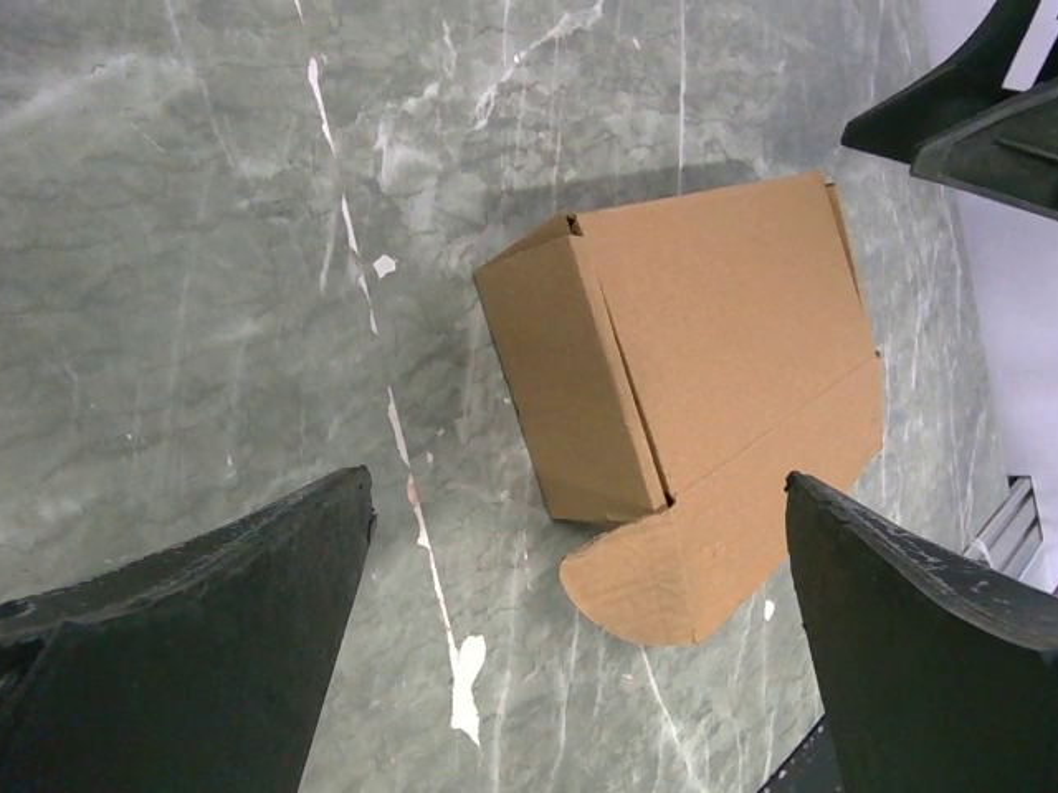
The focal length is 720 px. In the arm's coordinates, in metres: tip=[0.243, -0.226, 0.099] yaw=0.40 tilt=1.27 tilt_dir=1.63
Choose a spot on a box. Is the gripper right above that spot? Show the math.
Box: pixel (676, 318)
Spot straight below the gripper: (368, 505)
Offset right in the image ≈ 0.073 m
Offset up in the image ≈ 0.063 m
Image right, in the arm's axes = (cos(yaw), sin(yaw)) = (cos(0.40), sin(0.40)) = (0.921, 0.389)
Image up, in the arm's axes = (-sin(yaw), cos(yaw)) = (-0.389, 0.921)
Move = offset right * image right + offset up * image up = 0.073 * (0.921, 0.389) + 0.063 * (-0.389, 0.921) = (0.043, 0.086) m
Target = tip + move = (0.243, -0.226) + (0.043, 0.086) = (0.286, -0.140) m
Distance to move = sqrt(0.043^2 + 0.086^2) = 0.096 m
Lined up (within 0.02 m)? 0.096 >= 0.02, so no
